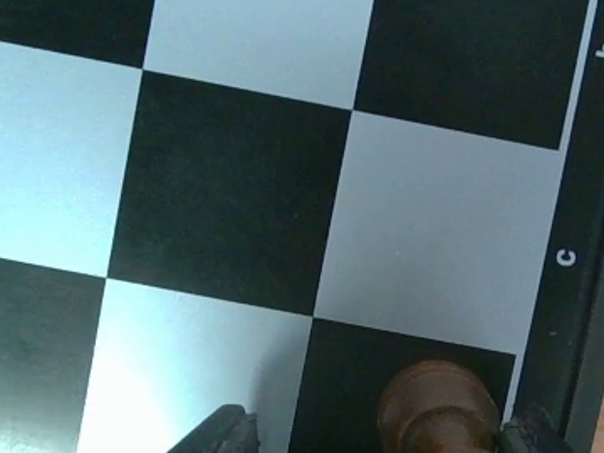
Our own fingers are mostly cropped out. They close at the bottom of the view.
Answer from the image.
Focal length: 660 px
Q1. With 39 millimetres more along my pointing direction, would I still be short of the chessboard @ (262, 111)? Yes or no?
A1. no

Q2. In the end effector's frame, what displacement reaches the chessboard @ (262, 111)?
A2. left 0.019 metres, up 0.043 metres, forward 0.024 metres

